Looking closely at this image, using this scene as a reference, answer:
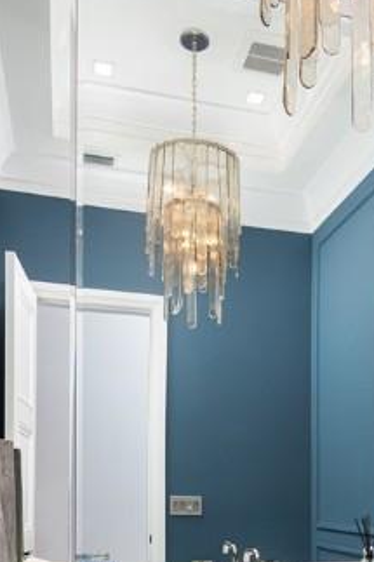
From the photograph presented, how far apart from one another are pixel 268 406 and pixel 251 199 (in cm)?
69

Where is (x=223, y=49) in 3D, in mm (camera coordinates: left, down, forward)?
(-131, -736, 2623)

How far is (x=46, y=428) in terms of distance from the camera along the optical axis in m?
2.27

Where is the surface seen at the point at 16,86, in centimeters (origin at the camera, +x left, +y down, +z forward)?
(51, -58, 254)

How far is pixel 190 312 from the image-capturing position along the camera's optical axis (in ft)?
8.09

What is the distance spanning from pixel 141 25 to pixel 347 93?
2.42 ft

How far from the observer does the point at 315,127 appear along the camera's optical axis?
2.72m

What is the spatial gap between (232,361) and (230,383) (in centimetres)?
8

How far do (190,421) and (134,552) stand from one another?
45cm

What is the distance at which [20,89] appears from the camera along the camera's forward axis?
2535mm

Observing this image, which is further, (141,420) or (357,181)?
(357,181)

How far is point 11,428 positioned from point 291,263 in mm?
1069

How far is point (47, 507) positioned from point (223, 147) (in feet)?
4.22

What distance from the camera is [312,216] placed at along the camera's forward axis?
8.67ft

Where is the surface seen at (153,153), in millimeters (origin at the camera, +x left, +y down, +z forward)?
(96, -386, 2504)

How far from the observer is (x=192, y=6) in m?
2.63

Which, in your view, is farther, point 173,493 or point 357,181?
point 357,181

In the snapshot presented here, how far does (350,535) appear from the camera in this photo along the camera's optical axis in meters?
2.46

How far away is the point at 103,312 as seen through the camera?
2.41m

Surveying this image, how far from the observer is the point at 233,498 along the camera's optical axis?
93.3 inches
